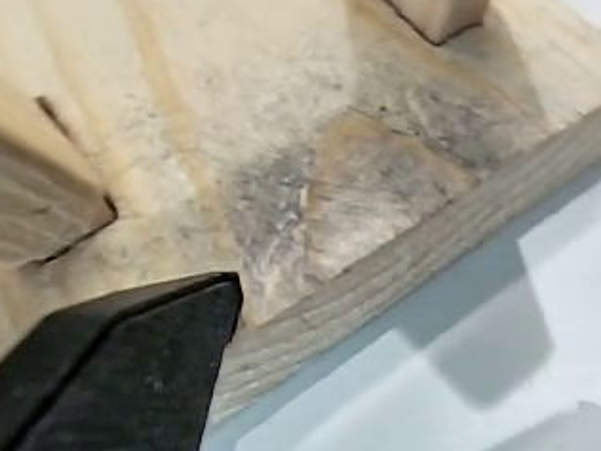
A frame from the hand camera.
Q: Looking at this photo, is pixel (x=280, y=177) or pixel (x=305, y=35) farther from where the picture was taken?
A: Pixel (x=305, y=35) is further away.
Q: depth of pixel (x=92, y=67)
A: Somewhere near 144 mm.
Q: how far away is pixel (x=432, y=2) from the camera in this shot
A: Maybe 128 mm.
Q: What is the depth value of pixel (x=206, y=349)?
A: Somewhere near 91 mm.
